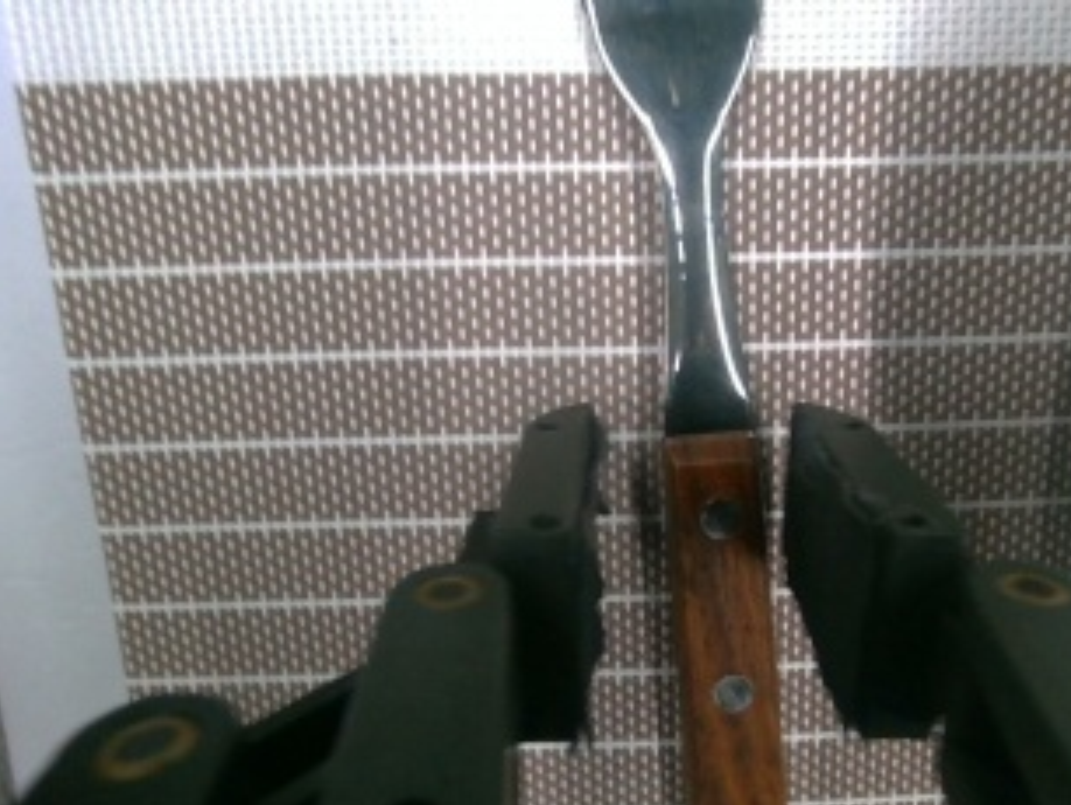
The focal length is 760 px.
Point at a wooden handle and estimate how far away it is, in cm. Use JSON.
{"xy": [715, 516], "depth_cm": 8.9}
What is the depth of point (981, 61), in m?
0.103
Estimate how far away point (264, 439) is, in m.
0.112
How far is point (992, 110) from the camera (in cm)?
10.5
